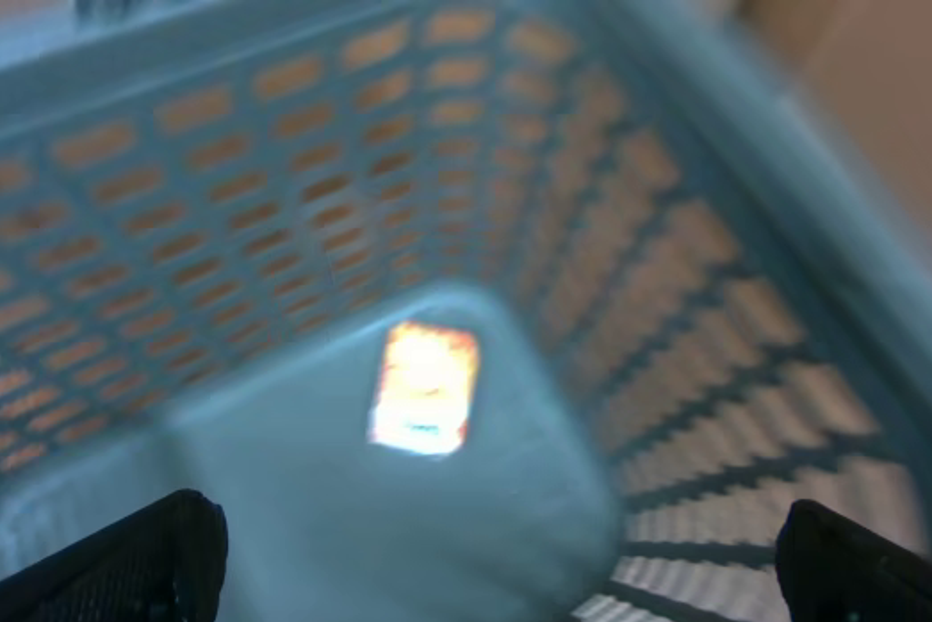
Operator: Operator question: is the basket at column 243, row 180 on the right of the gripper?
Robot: No
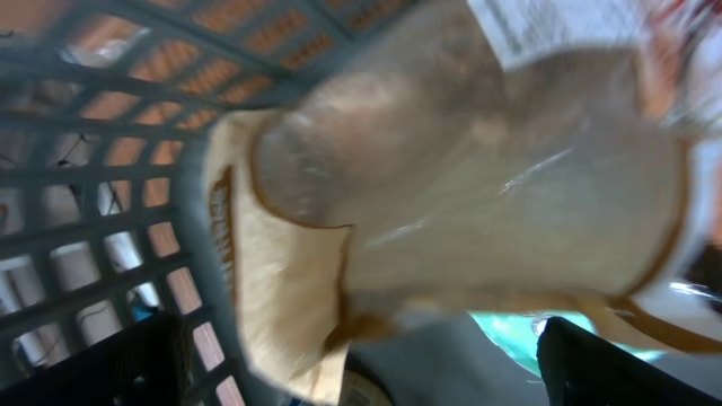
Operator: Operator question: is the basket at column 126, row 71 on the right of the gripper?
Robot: No
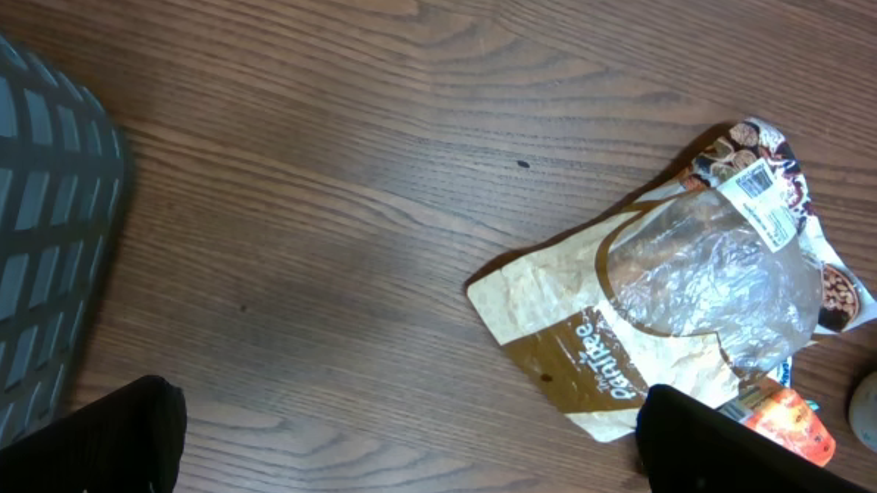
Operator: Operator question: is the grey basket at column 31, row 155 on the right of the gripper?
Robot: No
